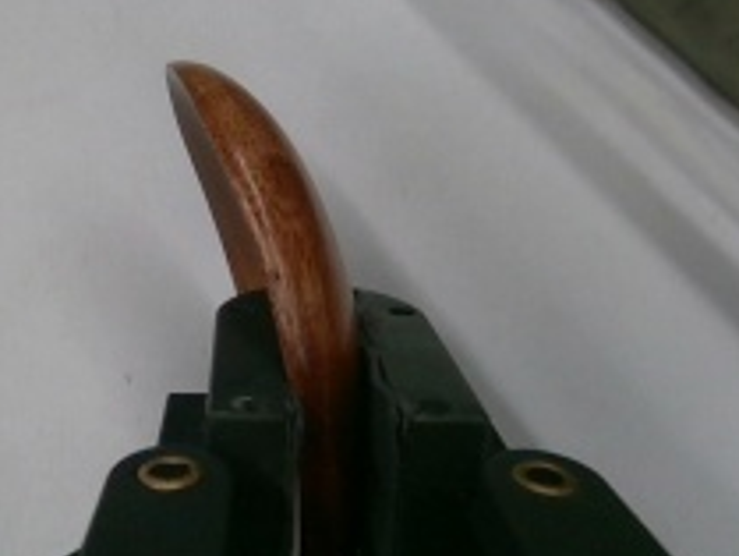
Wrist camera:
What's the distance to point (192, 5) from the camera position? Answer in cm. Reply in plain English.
That's 16.1 cm.

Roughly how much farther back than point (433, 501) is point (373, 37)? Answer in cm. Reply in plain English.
Something like 8.8 cm.

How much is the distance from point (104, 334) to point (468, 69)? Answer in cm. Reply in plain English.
roughly 8.8 cm

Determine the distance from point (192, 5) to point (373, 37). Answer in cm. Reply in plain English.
Just about 3.9 cm.

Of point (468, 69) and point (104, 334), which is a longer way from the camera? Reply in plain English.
Point (468, 69) lies farther out.

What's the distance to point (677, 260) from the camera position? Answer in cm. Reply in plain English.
Looks like 14.3 cm.

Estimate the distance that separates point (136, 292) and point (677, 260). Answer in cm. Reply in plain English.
Straight line: 9.4 cm.

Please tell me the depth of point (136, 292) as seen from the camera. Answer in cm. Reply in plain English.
The depth is 13.2 cm.

